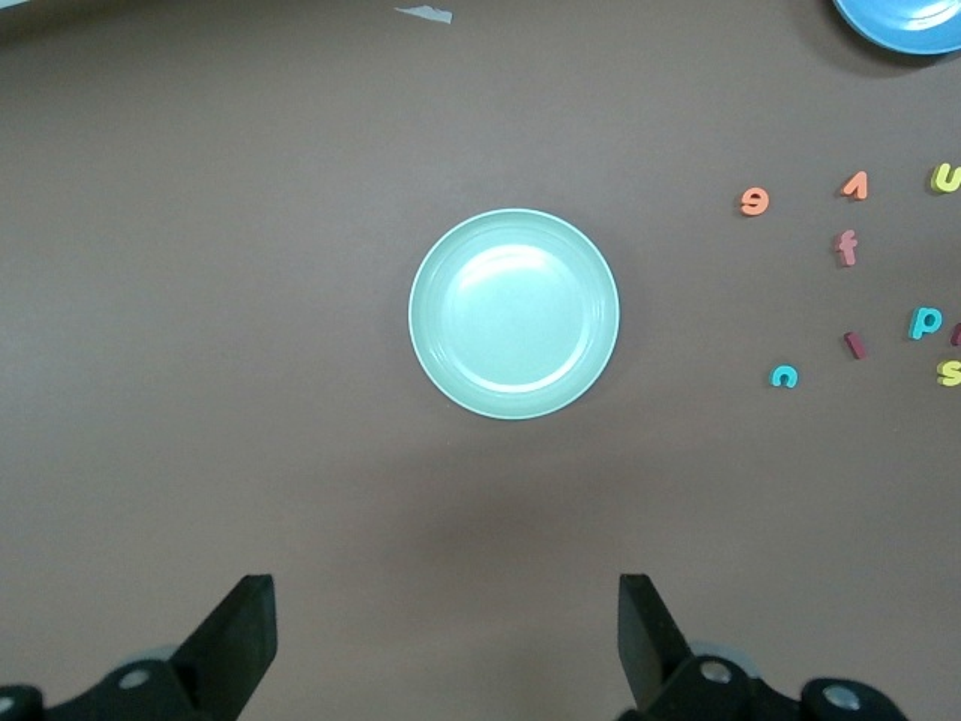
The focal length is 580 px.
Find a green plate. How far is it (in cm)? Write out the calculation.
Location: (514, 313)
Endpoints: (409, 314), (619, 314)
Apparent span = 619 - 409 = 210 px
True span ≈ 19.7 cm
Distance from the camera = focal length × true span / apparent span = 580 × 19.7 / 210 = 54.4 cm
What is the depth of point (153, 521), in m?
0.59
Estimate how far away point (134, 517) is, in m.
0.59
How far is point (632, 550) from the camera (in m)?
0.59
